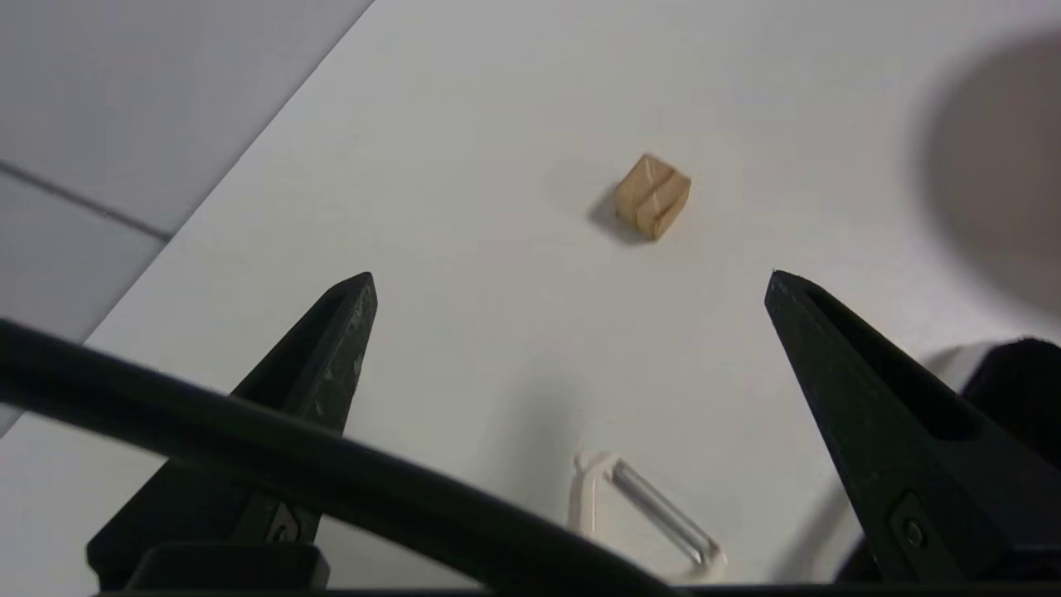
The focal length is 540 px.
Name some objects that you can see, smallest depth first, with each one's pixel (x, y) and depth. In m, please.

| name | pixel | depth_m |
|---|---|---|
| white plastic object | [708, 560] | 0.220 |
| small wooden block | [653, 194] | 0.236 |

